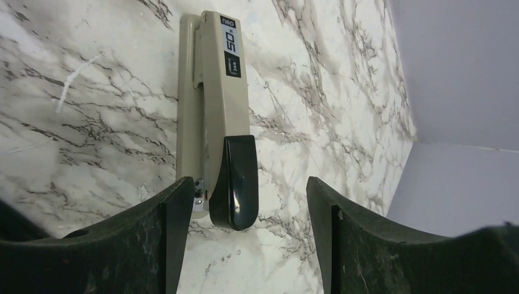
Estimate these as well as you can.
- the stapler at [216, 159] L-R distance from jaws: left by 1 in
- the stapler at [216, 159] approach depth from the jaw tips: 1 in
